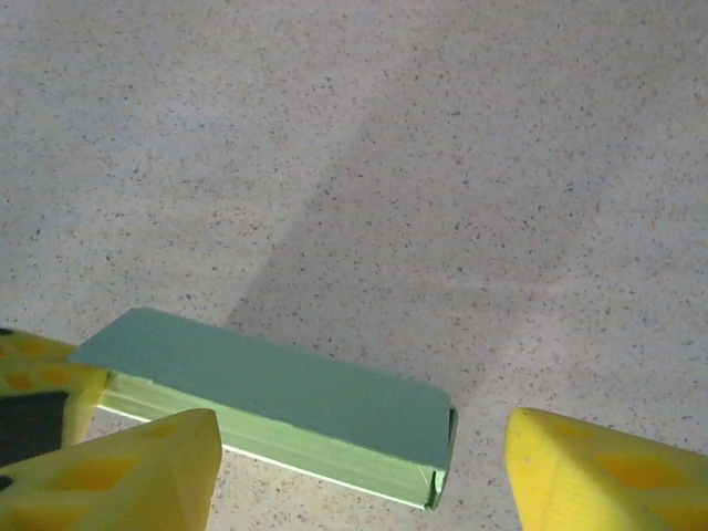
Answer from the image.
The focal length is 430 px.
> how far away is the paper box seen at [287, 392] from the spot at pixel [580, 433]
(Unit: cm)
10.7 cm
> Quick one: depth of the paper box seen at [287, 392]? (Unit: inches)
6.3 in
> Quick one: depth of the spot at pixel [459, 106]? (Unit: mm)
341 mm
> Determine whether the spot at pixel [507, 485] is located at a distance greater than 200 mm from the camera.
yep
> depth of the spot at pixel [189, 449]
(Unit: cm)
7.9 cm
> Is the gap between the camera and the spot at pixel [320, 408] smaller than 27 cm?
yep
